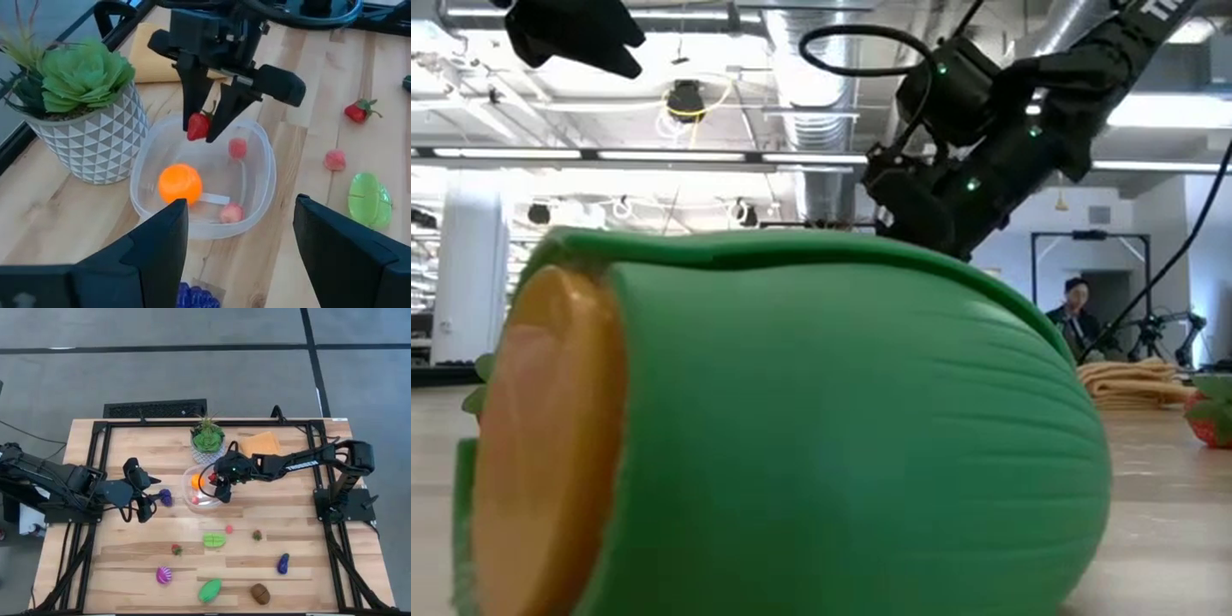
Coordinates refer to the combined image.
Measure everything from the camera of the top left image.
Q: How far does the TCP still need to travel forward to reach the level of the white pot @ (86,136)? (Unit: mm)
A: It's 205 mm.
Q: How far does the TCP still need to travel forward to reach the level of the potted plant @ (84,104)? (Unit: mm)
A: It's 210 mm.
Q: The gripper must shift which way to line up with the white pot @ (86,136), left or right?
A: Left for the white pot @ (86,136).
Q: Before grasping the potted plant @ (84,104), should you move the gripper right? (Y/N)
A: N
